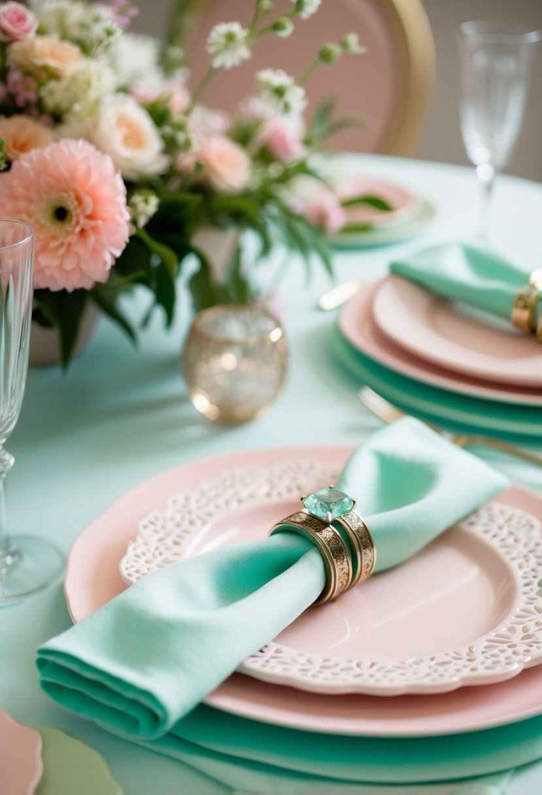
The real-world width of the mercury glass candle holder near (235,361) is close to 79 millimeters.
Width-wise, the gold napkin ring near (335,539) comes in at 52 millimeters.
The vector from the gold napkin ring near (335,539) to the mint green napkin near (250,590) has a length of 54 millimeters.
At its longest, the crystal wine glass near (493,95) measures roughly 178 millimeters.
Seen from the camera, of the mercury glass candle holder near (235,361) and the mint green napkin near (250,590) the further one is the mercury glass candle holder.
